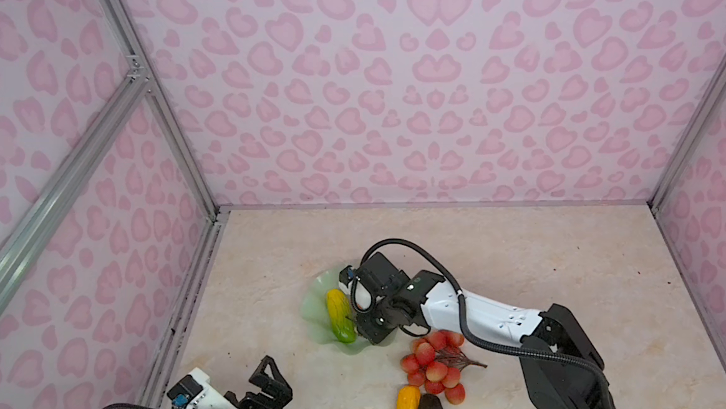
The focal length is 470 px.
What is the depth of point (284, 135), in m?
1.108
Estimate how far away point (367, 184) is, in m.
1.222
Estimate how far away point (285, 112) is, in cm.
105.6
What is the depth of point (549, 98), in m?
1.037
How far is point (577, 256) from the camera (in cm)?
113.0
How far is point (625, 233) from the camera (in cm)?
119.3
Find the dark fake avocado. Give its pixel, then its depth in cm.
(430, 406), 86.8 cm
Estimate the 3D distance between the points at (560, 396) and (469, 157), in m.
0.718
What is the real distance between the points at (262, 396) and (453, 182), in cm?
73.9
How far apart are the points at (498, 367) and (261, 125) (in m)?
0.755
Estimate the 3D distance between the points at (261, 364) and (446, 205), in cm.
69.9
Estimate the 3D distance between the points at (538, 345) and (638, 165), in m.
0.822
